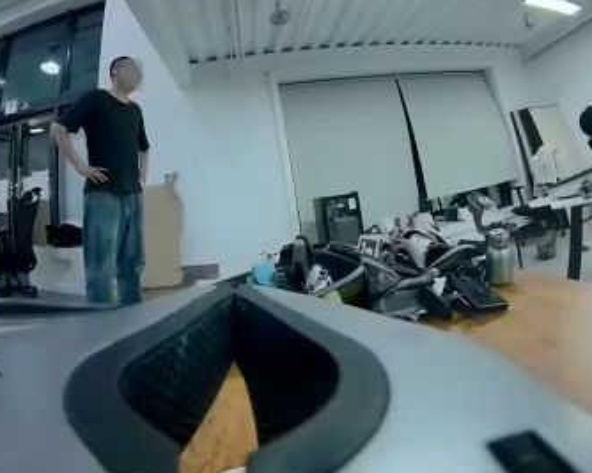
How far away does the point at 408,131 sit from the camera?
3536mm

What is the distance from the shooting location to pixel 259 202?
313.8 cm

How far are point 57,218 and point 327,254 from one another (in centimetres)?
421.0

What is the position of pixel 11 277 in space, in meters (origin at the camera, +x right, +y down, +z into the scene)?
(-2.938, 0.677, 1.965)

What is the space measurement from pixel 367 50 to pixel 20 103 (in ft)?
18.67

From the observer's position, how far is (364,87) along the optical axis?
3374 millimetres

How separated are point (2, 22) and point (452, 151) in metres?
8.12

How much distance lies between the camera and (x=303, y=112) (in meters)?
3.28

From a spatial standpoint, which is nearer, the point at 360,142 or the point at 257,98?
the point at 257,98

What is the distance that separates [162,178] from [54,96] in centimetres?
259.4

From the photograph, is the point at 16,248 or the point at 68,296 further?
the point at 68,296

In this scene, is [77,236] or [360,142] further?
[360,142]

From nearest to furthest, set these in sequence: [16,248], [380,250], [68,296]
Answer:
[380,250] < [16,248] < [68,296]

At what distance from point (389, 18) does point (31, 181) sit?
18.536ft

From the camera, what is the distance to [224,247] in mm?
3130

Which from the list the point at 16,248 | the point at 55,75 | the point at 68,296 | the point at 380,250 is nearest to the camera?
the point at 380,250

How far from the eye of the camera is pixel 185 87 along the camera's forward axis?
2835 millimetres

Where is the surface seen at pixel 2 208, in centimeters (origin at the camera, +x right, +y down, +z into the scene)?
(-475.4, -11.3, 284.1)

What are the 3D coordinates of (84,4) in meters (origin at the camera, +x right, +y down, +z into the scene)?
(-3.529, -3.825, 2.485)

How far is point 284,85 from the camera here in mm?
3203

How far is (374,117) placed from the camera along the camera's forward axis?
3.44 meters

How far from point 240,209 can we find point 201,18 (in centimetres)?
217.1

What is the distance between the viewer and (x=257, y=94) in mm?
3001
